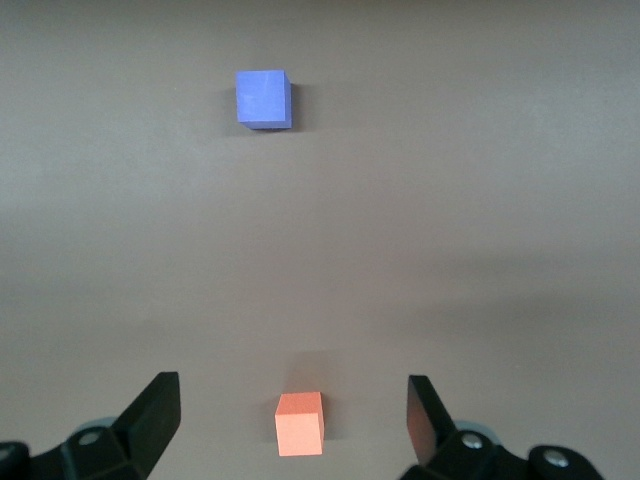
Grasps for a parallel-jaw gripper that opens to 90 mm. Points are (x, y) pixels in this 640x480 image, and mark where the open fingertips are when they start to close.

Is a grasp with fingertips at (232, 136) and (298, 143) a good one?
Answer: No

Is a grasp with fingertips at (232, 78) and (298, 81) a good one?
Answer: Yes

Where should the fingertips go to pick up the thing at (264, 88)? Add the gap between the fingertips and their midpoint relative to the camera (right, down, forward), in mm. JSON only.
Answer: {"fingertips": [[234, 103], [296, 101]], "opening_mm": 80, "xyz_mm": [-73, -179, 496]}

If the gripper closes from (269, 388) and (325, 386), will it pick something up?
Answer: No

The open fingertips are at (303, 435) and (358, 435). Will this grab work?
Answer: No

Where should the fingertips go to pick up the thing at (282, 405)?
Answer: [[273, 423], [328, 420]]

